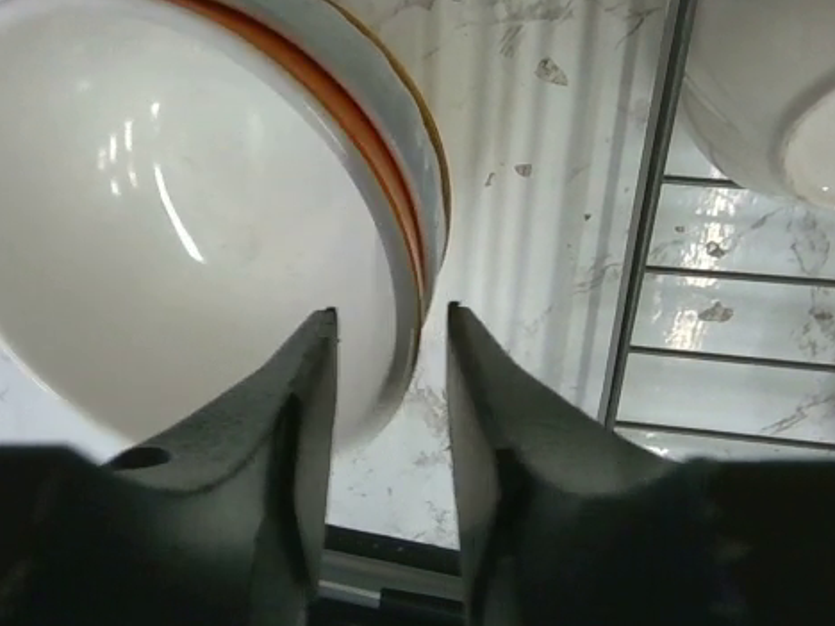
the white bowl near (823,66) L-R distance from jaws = right 3.5 inches
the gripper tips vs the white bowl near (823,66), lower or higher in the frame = lower
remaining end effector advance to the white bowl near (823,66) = 1.5 inches
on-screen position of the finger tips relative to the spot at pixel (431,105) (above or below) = below
